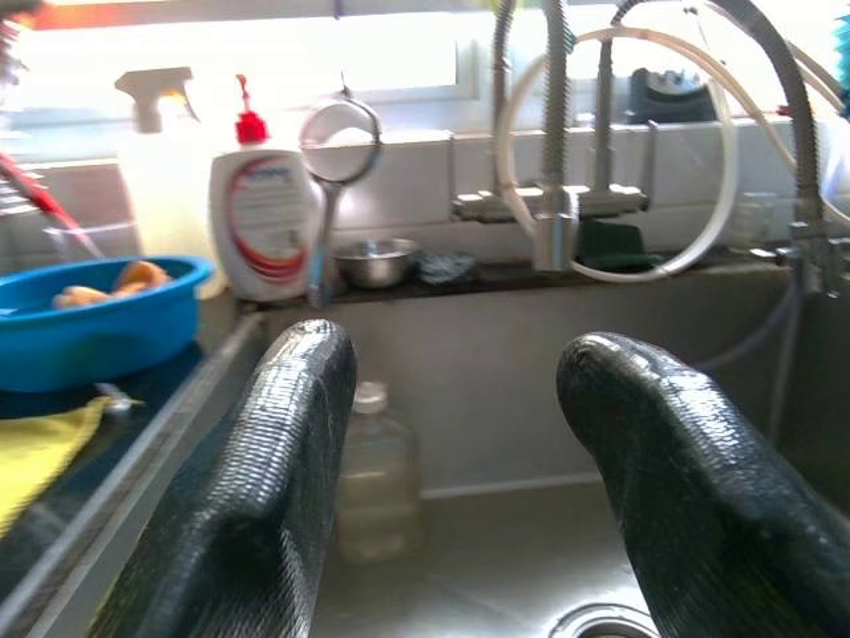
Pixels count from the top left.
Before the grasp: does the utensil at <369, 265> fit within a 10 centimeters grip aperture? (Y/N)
Y

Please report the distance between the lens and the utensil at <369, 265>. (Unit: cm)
48.9 centimeters

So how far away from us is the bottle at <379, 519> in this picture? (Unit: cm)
49.5 centimeters

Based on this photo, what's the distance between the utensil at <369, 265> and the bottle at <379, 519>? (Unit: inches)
9.3 inches

